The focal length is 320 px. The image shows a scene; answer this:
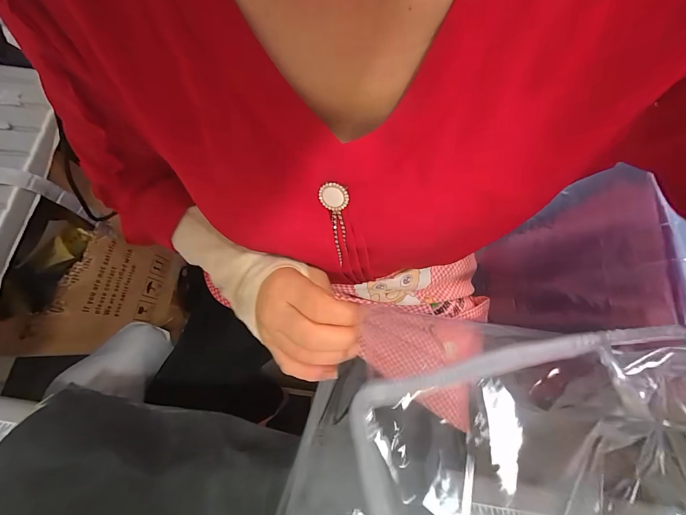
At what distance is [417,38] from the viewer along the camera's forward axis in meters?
0.159

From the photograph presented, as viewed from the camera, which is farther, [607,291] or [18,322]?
[18,322]

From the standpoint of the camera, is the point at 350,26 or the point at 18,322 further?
the point at 18,322

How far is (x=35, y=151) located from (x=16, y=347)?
35.7cm

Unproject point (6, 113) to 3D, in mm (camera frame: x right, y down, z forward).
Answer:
(-427, -183, 401)

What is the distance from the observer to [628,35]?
0.469ft

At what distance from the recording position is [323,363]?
22.3 cm

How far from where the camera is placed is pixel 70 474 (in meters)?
0.288

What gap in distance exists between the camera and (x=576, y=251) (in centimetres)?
48.9

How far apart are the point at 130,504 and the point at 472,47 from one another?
1.381ft

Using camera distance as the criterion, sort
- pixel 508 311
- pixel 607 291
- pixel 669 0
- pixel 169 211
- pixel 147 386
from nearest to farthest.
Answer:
pixel 669 0
pixel 169 211
pixel 607 291
pixel 147 386
pixel 508 311

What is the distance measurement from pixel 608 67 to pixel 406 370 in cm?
38.8

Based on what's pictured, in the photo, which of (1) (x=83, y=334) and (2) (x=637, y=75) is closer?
(2) (x=637, y=75)

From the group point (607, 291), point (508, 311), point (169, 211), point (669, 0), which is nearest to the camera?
point (669, 0)

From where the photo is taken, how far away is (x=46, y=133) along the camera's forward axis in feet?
1.295

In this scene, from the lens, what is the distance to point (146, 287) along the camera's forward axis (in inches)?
32.78

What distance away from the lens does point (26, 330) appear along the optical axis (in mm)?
546

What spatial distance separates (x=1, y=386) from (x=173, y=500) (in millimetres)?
1091

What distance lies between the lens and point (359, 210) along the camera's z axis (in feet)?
0.675

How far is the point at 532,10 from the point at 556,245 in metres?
0.482

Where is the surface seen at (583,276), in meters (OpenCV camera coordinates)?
(0.355, 0.028, 0.467)

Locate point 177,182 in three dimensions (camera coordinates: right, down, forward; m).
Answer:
(-0.164, -0.074, 0.314)

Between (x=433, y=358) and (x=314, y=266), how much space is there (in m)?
0.276
